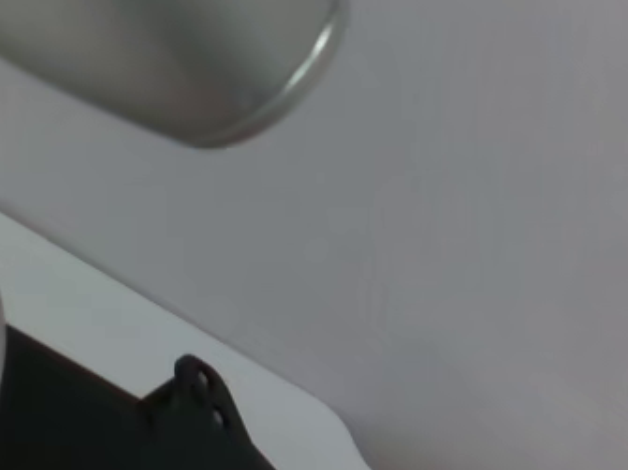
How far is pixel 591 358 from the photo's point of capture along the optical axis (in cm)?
43.4

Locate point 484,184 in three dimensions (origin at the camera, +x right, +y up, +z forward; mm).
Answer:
(64, 19, 429)

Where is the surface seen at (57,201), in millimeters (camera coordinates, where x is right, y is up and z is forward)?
(-137, 18, 605)

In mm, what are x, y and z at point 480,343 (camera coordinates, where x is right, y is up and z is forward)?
(68, -45, 466)

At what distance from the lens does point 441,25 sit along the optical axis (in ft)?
1.345

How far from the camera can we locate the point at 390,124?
44.4 cm

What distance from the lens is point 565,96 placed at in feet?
1.285

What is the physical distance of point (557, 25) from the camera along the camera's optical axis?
38.3 cm

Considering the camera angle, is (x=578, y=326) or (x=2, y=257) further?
(x=2, y=257)

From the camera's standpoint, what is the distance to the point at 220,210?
1.738 feet

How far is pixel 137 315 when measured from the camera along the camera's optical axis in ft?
1.925

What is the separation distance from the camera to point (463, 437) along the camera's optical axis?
49.7cm

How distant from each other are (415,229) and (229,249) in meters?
0.114

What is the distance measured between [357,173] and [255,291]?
102 millimetres

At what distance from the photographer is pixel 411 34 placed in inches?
16.53

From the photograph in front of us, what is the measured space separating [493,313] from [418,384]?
0.204ft

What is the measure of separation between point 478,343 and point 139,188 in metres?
0.191

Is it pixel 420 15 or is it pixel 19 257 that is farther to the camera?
pixel 19 257

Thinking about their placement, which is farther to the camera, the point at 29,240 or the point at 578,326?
the point at 29,240

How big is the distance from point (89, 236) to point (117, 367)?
87 millimetres

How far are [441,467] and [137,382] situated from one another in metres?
0.148
